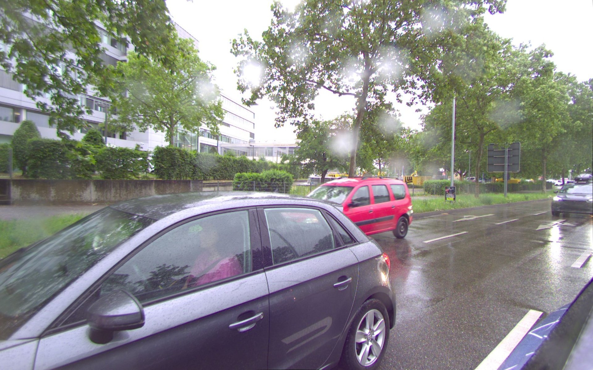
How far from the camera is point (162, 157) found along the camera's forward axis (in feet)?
57.1

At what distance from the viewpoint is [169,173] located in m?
17.6

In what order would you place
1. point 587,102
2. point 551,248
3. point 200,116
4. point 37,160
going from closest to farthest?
point 551,248 → point 37,160 → point 200,116 → point 587,102

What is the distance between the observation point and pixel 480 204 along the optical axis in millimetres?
19155

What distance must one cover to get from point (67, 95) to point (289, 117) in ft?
25.9

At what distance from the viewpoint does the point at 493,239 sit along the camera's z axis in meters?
8.24

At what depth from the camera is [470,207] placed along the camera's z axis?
58.6 feet

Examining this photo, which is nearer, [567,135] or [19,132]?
[19,132]

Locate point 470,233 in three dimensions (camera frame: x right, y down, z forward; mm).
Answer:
(5244, 1482, 9030)

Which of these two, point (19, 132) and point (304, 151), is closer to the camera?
point (19, 132)

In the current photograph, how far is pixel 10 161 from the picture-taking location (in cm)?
1323

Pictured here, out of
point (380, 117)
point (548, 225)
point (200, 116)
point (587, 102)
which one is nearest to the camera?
point (548, 225)

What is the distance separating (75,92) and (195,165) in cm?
1255

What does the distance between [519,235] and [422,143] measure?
776 inches

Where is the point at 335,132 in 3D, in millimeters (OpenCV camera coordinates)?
(4829, -5293, 34049)

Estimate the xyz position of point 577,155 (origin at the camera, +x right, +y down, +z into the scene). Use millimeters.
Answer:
(45794, -4053, 49331)

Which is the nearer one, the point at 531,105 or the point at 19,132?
the point at 19,132

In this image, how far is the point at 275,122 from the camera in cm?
1440

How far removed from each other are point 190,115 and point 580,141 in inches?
1788

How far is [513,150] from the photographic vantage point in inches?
1118

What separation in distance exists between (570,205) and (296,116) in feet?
43.1

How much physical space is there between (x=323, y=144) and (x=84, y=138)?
86.0ft

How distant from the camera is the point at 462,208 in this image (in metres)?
17.3
